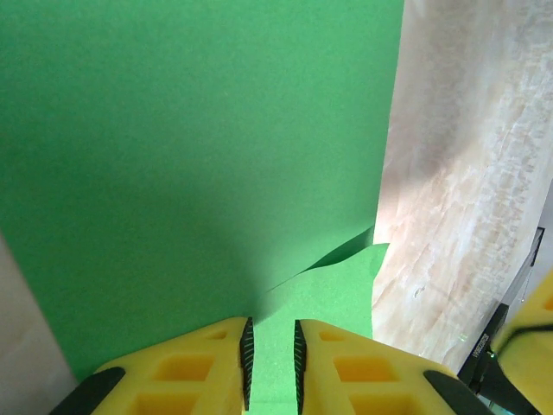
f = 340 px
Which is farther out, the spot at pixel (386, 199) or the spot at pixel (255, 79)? The spot at pixel (386, 199).
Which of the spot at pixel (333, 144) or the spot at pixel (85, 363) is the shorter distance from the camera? The spot at pixel (85, 363).
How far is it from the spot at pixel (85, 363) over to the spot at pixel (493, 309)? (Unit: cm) 51.0 centimetres.
